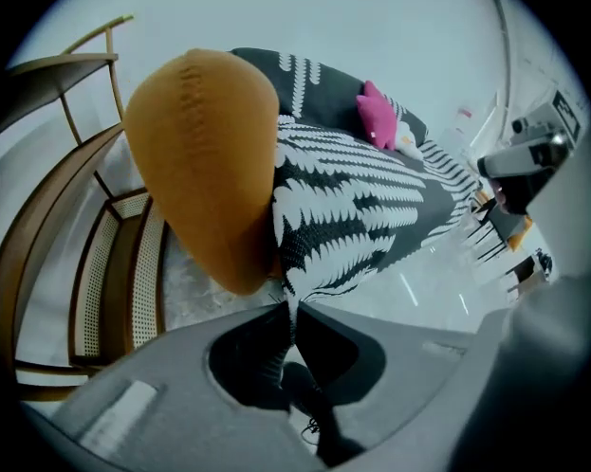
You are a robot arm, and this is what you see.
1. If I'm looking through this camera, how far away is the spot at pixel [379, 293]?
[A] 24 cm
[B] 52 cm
[B] 52 cm
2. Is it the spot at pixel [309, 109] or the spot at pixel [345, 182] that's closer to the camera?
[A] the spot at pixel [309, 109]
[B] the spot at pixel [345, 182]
[B] the spot at pixel [345, 182]
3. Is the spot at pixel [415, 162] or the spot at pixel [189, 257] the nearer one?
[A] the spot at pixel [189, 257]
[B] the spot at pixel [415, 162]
[A] the spot at pixel [189, 257]
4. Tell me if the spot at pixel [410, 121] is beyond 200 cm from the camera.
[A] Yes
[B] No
[B] No
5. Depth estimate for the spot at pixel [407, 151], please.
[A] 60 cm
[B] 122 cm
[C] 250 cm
[A] 60 cm
